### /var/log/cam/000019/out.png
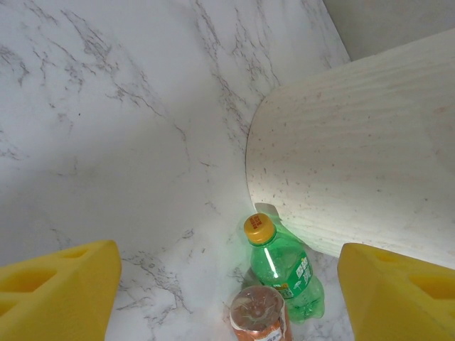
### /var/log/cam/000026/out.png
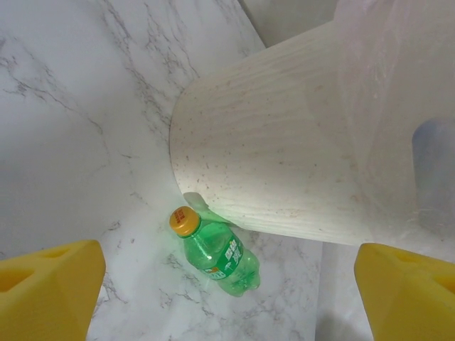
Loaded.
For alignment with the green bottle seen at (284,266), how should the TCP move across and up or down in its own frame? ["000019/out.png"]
right by 2.3 in and down by 6.4 in
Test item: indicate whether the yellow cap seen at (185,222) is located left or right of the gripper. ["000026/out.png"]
left
